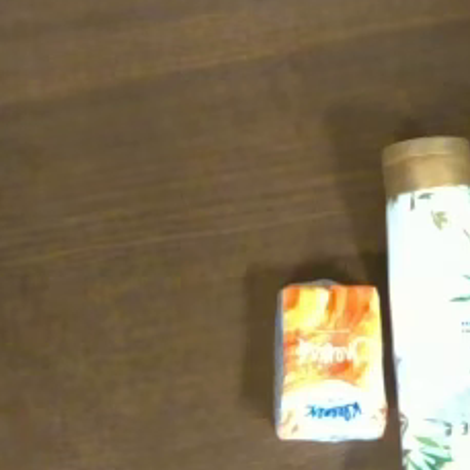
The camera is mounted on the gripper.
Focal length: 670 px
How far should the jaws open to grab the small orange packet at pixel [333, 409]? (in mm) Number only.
53
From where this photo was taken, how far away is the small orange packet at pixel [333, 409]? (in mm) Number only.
333
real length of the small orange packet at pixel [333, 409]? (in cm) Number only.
7.7
